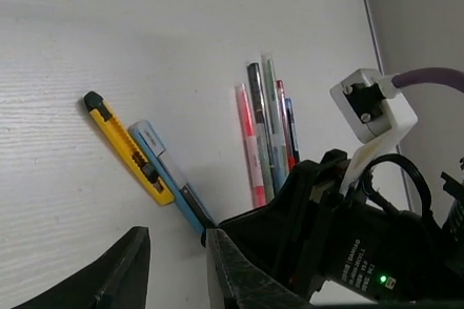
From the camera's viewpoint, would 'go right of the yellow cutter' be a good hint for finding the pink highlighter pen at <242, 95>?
yes
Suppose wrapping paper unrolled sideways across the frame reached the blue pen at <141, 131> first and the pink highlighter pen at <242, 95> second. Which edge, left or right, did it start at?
left
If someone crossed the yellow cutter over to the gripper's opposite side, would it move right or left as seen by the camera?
right
